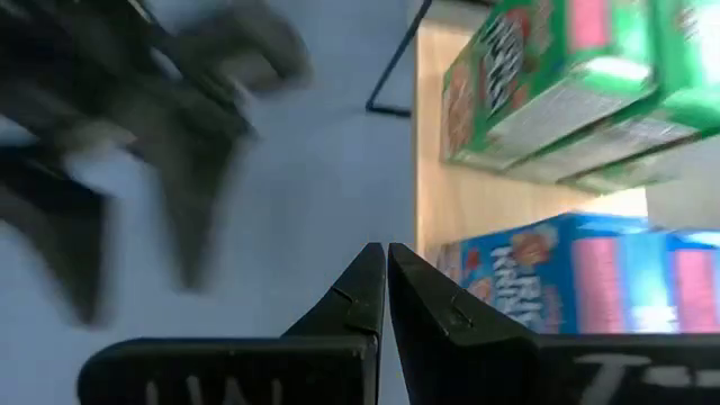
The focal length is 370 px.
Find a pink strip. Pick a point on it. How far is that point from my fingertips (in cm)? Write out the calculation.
Where the fingertips would meet: at (393, 264), depth ≈ 10.9 cm
Pink strip: at (593, 251), depth ≈ 12.4 cm
Forward = object depth - fingertip depth = 12.4 - 10.9 = 1.5 cm
Right of the fingertips ≈ 7.0 cm
Down from the fingertips ≈ -0.1 cm
Straight-line distance = √(forward² + right² + down²) = √(1.5² + 7.0² + (-0.1)²) = 7.2 cm
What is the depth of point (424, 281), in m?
0.08
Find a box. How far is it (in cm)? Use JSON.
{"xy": [551, 68], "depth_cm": 15.3}
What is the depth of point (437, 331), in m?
0.06
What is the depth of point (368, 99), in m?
0.42
